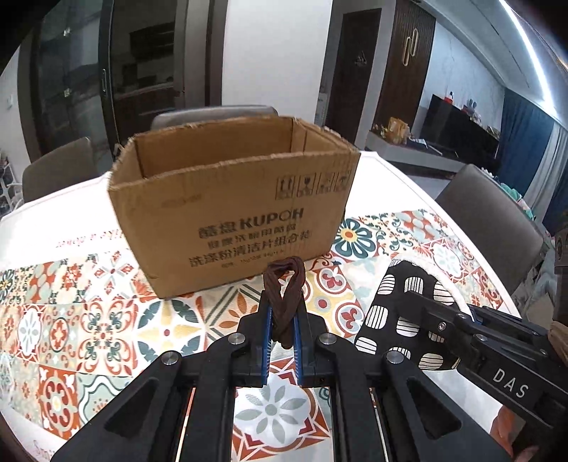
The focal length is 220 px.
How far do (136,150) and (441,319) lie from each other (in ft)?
1.108

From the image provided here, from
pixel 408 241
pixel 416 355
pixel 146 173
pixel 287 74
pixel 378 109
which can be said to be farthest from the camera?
pixel 378 109

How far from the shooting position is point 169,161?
0.250m

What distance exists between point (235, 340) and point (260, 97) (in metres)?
1.335

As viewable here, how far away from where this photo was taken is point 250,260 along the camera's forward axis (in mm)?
236

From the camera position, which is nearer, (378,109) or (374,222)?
(374,222)

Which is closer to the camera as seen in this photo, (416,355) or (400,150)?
(416,355)

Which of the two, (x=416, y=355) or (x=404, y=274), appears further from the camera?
(x=404, y=274)

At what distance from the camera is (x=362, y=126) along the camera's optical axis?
232.8cm

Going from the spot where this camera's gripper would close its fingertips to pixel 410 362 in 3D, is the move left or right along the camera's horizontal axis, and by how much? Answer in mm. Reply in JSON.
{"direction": "right", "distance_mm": 47}

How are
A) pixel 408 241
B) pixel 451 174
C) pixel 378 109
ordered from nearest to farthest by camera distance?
pixel 408 241
pixel 378 109
pixel 451 174

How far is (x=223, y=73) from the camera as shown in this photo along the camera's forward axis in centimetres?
90.9

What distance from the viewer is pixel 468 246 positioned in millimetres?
355

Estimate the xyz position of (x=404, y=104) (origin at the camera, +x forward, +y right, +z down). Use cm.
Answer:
(193.7, 148.8, -165.7)

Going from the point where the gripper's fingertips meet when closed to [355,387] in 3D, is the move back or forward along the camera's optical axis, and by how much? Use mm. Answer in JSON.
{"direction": "back", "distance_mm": 77}

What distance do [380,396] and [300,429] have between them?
0.484ft

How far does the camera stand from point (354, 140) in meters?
2.568

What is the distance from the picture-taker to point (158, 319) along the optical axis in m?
0.208

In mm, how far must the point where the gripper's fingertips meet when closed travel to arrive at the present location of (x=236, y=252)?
100

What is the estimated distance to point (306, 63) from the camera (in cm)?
95.8

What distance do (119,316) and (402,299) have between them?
28.9cm

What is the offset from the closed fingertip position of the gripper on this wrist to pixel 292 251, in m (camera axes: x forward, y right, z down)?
(0.125, 0.013, -0.024)

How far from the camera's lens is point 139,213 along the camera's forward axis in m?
0.141

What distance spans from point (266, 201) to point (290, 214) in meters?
0.033

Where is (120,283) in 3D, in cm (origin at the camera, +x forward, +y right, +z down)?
(23.1, -21.5, 5.6)

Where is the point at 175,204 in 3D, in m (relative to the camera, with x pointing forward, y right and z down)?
(0.151, -0.080, -0.029)
